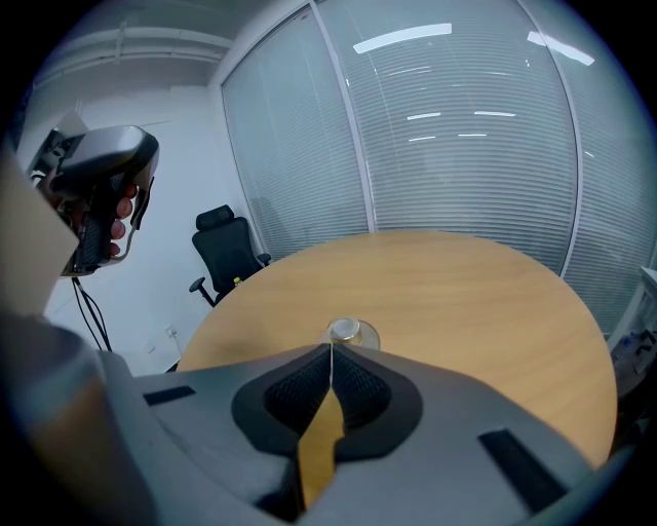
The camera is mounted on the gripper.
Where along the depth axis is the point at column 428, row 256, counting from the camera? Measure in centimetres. The depth is 42.9 cm.
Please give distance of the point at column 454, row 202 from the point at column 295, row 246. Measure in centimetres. I get 107.4 cm.
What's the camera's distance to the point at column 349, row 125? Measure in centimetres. It's roughly 61.5 cm from the lens.
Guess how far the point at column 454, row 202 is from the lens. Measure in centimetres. Around 56.5 cm.
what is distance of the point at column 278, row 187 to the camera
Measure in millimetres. 1012 mm or so.
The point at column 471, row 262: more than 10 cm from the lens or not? yes
